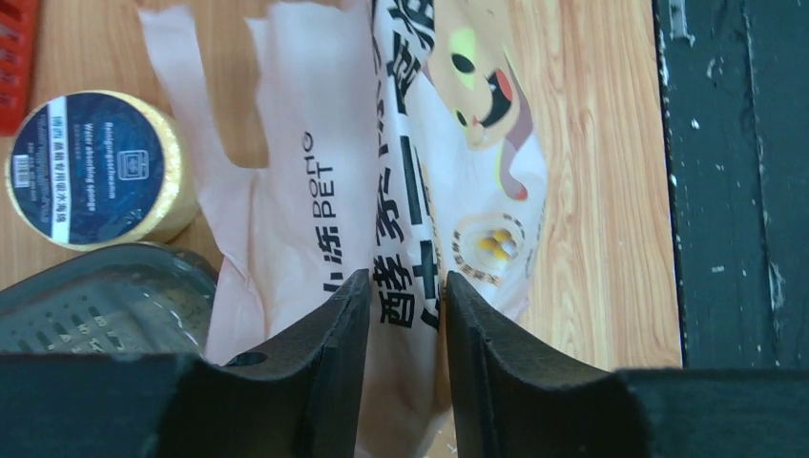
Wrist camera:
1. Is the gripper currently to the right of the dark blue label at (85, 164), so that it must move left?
yep
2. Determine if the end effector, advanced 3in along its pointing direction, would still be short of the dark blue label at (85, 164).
yep
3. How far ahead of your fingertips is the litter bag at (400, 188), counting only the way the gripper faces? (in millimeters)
15mm
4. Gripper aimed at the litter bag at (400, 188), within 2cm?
nope
